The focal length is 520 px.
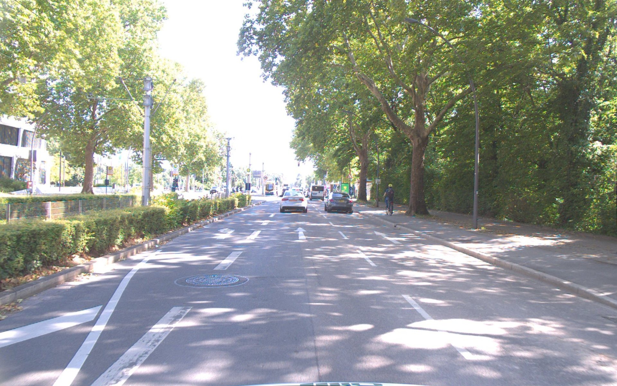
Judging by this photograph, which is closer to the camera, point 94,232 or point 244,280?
point 244,280

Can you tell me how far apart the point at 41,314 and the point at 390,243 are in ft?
34.7

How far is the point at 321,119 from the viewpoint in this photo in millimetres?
53516

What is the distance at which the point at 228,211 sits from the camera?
101 feet

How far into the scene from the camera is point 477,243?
14986 mm

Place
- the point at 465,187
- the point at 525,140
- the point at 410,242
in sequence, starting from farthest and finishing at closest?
the point at 465,187
the point at 525,140
the point at 410,242

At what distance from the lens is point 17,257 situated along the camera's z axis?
7.71 meters

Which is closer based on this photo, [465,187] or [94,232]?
[94,232]

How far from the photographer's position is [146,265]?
10.3 meters

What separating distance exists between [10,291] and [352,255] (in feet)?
23.5

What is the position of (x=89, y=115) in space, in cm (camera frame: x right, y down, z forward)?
(-2599, -820, 6008)

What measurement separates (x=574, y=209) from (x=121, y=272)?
17933 millimetres

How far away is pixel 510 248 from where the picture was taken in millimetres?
13771

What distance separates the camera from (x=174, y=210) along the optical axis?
706 inches

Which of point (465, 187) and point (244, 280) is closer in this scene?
point (244, 280)

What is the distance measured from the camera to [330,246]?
14.0 m

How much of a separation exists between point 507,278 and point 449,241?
20.6ft

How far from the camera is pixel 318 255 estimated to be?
1185cm

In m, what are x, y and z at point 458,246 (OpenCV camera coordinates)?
(4.23, 1.58, 15.14)

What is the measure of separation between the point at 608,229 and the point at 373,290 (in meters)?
13.9

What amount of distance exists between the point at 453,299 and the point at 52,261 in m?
6.71

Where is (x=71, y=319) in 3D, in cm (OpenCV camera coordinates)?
(-281, 144, 602)

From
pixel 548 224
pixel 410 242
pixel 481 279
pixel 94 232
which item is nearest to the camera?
pixel 481 279
